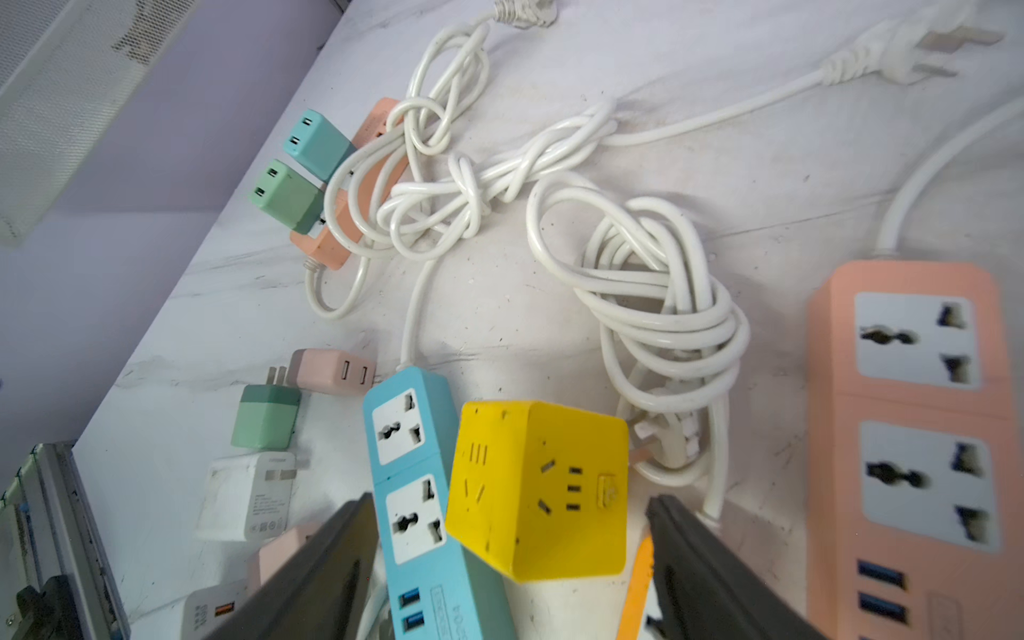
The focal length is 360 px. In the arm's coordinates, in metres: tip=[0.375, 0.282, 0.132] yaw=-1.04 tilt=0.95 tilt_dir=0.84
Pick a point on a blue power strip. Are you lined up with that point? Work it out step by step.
Blue power strip: at (446, 592)
Going straight down, the gripper lands at: (559, 508)
Gap right in the picture ~ -0.071 m
Gap up in the picture ~ -0.038 m
Picture right, in the arm's axes = (cos(yaw), sin(yaw)) = (cos(-1.04), sin(-1.04)) = (0.506, -0.862)
Picture up, in the arm's axes = (-sin(yaw), cos(yaw)) = (0.862, 0.506)
Move = gap right * picture right + gap up * picture up = -0.071 * (0.506, -0.862) + (-0.038) * (0.862, 0.506) = (-0.069, 0.042) m
Goal = tip + move = (0.375, 0.282) + (-0.069, 0.042) = (0.306, 0.324) m
Distance to move = sqrt((-0.069)**2 + 0.042**2) = 0.081 m
Lined up (within 0.02 m)? 0.081 >= 0.02, so no
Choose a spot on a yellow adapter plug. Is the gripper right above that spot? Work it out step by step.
Yellow adapter plug: at (542, 458)
Going straight down, the gripper lands at: (559, 508)
Gap right in the picture ~ -0.004 m
Gap up in the picture ~ 0.016 m
Picture right, in the arm's axes = (cos(yaw), sin(yaw)) = (cos(-1.04), sin(-1.04)) = (0.506, -0.862)
Picture up, in the arm's axes = (-sin(yaw), cos(yaw)) = (0.862, 0.506)
Move = gap right * picture right + gap up * picture up = -0.004 * (0.506, -0.862) + 0.016 * (0.862, 0.506) = (0.012, 0.012) m
Goal = tip + move = (0.375, 0.282) + (0.012, 0.012) = (0.387, 0.294) m
Distance to move = sqrt(0.012**2 + 0.012**2) = 0.017 m
Lined up (within 0.02 m)? 0.017 < 0.02, so yes
